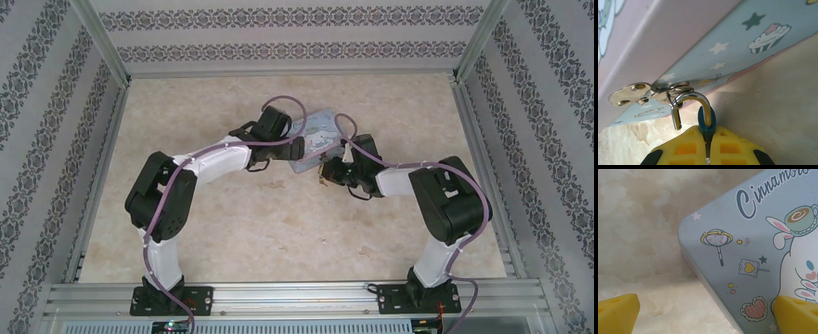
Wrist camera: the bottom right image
Question: The distance from the gripper fingertips to the pale-blue cartoon tin @ column 759, row 237 is what? In cm, please. Digits only.
Answer: 5.9

